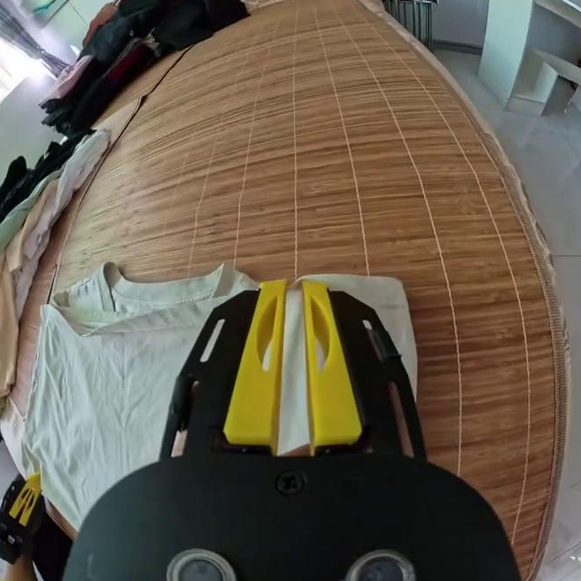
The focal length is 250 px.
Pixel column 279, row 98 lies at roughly 0.34 metres from the camera.
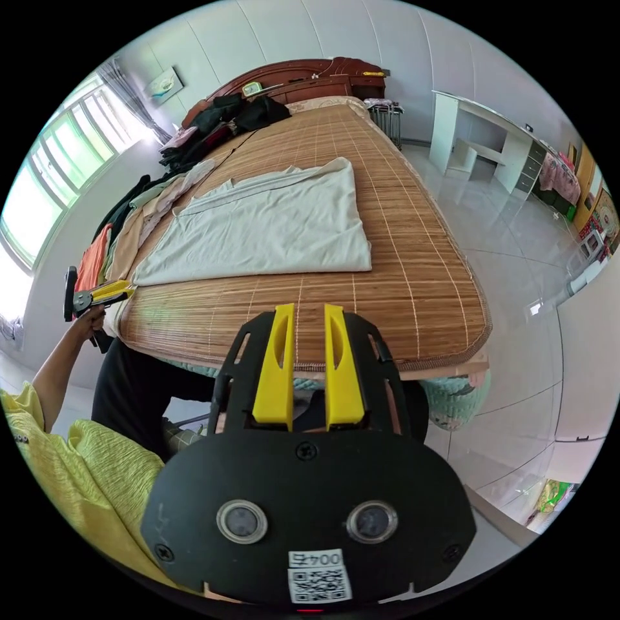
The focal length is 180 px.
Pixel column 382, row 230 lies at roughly 0.27 metres from the camera.
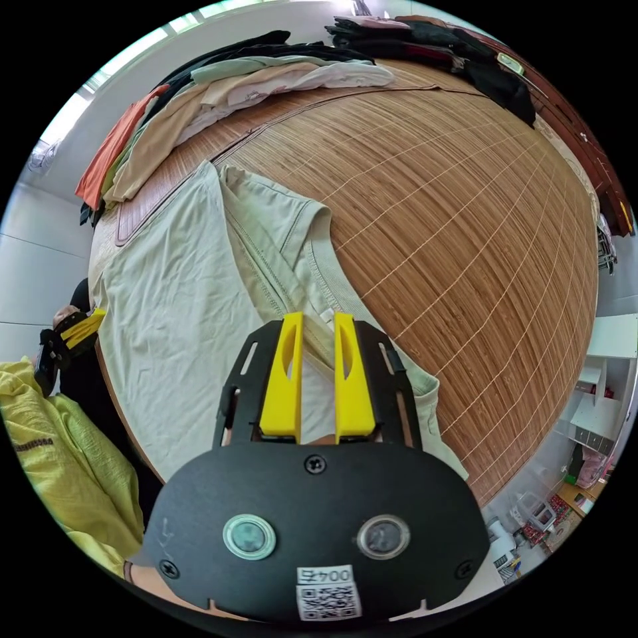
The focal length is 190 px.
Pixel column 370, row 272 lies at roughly 0.18 metres from the camera.
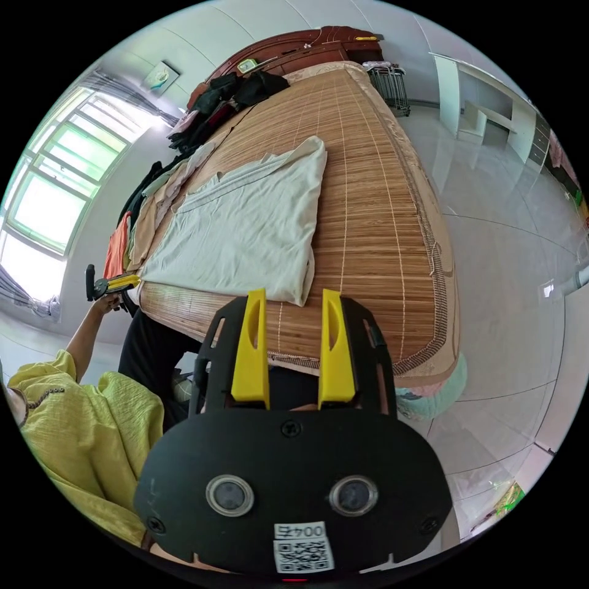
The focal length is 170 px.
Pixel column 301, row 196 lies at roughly 0.26 metres from the camera.
